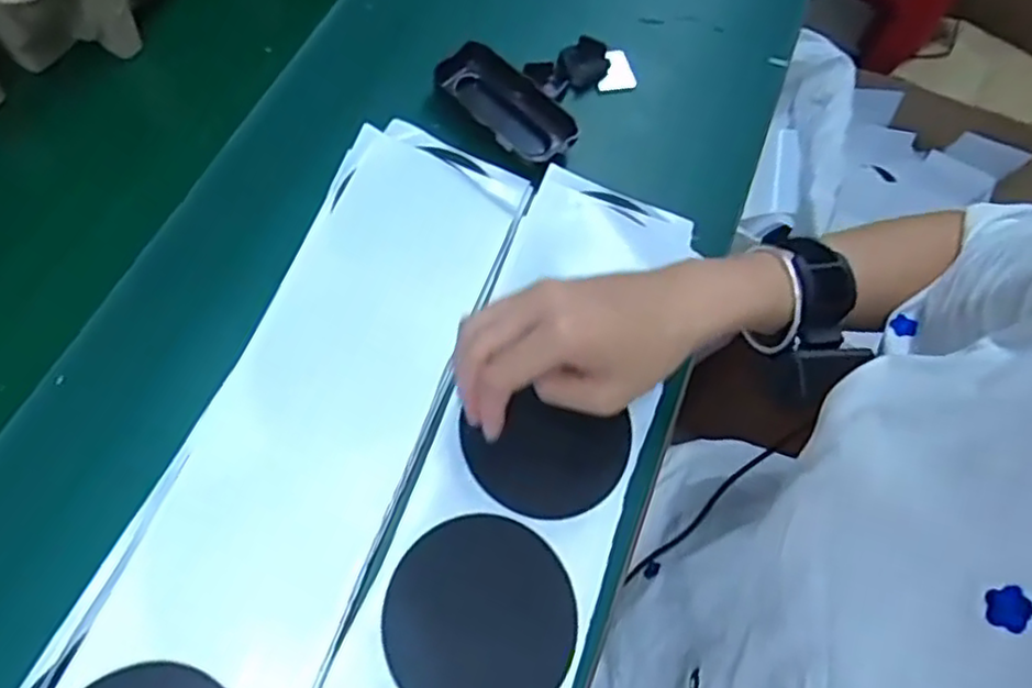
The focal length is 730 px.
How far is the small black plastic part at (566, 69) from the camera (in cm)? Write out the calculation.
Endpoints: (535, 85), (608, 48)
Actual size ≈ 6.2 cm
Size in pixels = √((608 − 535)² + (85 − 48)²) = 82 px
Distance from the camera = focal length × actual size / size in pixels = 730 × 6.2 / 82 = 55.2 cm
